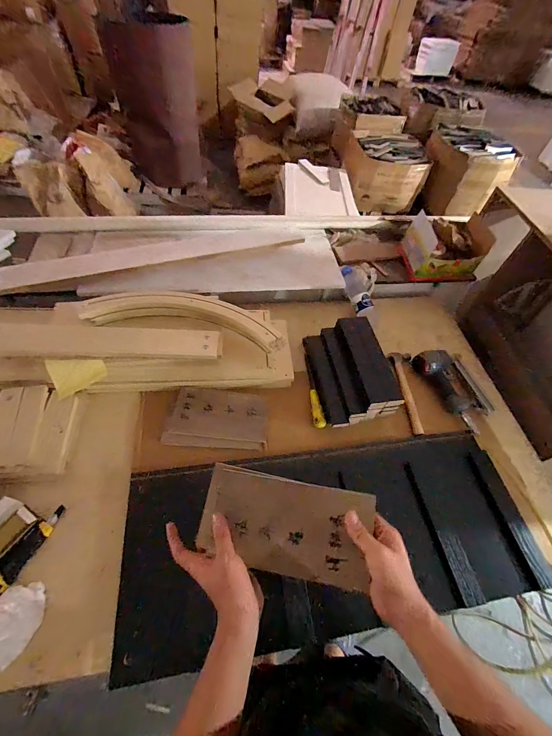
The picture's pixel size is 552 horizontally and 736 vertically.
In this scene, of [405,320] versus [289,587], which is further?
[405,320]

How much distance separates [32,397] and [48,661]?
0.529 meters

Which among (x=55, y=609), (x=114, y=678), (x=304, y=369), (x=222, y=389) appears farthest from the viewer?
(x=304, y=369)

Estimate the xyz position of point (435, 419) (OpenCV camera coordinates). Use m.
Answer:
(0.452, 0.147, 0.860)

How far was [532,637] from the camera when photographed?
4.017ft

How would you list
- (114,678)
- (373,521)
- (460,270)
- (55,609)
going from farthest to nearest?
(460,270)
(55,609)
(114,678)
(373,521)

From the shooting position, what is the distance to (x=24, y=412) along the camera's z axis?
2.382ft

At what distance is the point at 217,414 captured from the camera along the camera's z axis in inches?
32.32

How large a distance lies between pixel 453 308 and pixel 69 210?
2346 millimetres

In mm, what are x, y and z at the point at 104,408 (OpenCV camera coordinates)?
(-437, 104, 777)

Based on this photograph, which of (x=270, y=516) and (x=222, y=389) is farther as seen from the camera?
(x=222, y=389)

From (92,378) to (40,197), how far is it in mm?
1988

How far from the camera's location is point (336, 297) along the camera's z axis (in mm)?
1079

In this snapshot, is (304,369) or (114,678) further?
(304,369)

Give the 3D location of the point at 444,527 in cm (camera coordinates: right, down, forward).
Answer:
(38.5, 36.4, 69.7)

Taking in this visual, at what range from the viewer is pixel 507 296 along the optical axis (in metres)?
1.275

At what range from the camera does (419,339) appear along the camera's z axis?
109.0 cm

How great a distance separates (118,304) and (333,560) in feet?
2.550

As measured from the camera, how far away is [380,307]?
1117 mm

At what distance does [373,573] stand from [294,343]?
68.7 centimetres

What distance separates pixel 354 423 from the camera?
2.714 feet

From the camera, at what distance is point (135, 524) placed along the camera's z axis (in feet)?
2.178

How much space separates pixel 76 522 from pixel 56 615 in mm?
159
